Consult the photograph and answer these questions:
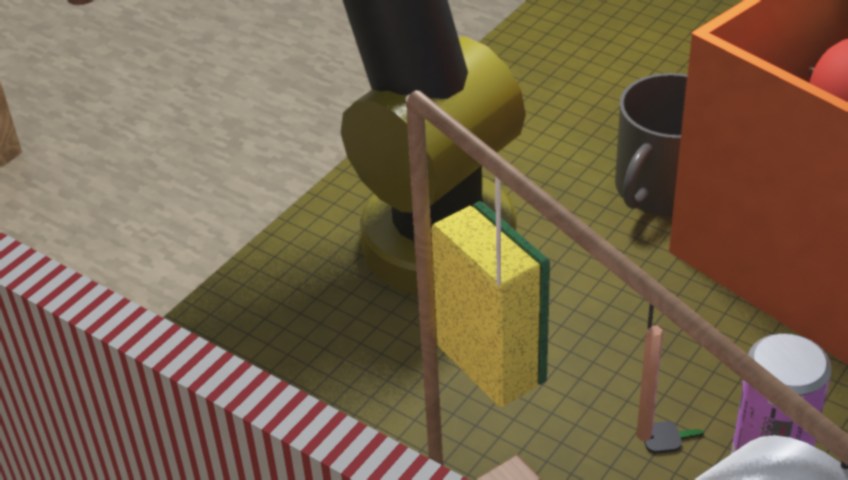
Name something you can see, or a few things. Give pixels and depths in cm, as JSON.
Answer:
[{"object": "key", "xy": [668, 437], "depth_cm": 100.2}]

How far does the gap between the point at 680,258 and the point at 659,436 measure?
198mm

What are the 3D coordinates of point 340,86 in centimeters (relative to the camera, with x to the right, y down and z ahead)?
(-14.8, -27.1, 241.5)

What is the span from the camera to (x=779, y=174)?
1009 mm

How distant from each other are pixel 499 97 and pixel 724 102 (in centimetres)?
17.2

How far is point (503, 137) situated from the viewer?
1080 millimetres

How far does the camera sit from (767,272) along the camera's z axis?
107.2 cm

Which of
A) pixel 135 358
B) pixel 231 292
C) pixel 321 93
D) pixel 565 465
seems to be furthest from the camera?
pixel 321 93

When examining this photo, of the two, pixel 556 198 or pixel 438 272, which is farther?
pixel 556 198

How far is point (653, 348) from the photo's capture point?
607 millimetres

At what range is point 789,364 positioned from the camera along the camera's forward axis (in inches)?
34.51

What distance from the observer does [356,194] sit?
1.229 metres

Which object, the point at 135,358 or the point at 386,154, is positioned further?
the point at 386,154

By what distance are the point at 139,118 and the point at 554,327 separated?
1.436 metres

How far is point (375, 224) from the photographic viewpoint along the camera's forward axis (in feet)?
3.754

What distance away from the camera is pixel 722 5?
1.431 m

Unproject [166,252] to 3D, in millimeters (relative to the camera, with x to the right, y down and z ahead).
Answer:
(-398, 19, 2110)

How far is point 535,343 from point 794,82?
326 millimetres
